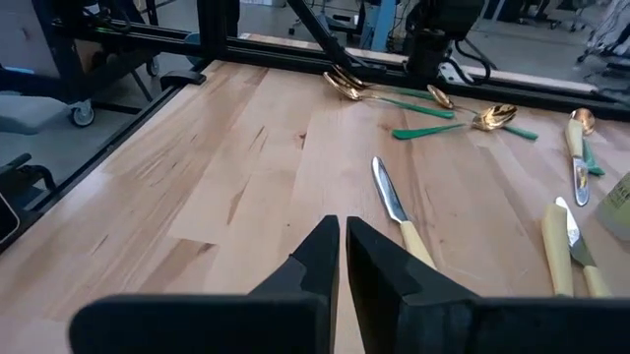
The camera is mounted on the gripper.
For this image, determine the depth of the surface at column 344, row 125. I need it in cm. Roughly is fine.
around 42 centimetres

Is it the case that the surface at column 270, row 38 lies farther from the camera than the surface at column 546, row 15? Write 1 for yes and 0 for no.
0

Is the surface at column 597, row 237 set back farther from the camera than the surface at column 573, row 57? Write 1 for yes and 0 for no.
0

